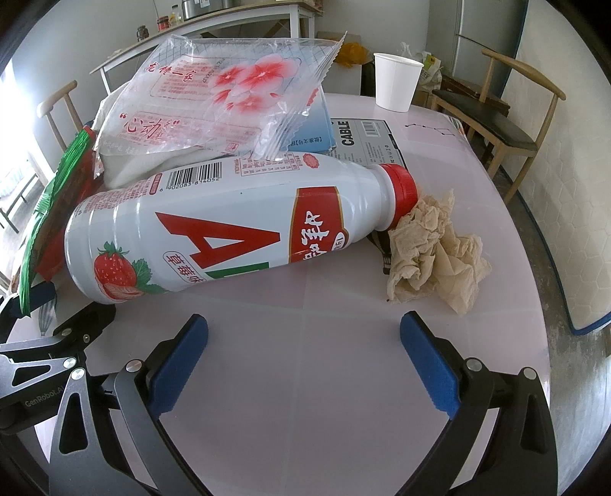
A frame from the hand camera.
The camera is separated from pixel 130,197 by 0.080 meters.
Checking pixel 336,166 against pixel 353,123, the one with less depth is pixel 336,166.
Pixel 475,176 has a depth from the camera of 0.192 meters.
